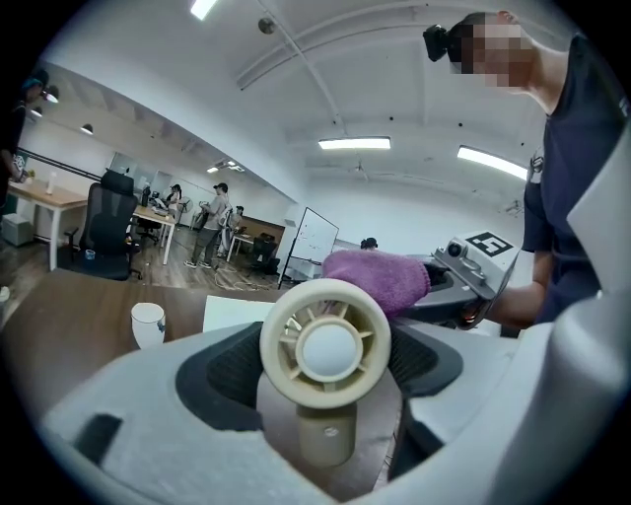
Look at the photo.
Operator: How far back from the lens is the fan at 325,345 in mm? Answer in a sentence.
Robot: I'd say 63 millimetres.
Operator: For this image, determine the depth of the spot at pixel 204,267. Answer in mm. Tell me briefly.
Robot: 2531 millimetres, roughly.
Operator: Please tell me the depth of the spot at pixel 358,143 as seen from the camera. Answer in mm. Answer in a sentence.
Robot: The depth is 2001 millimetres.
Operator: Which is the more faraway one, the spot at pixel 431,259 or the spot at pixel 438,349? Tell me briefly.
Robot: Farther: the spot at pixel 431,259
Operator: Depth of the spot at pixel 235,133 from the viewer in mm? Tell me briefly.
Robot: 2074 millimetres.
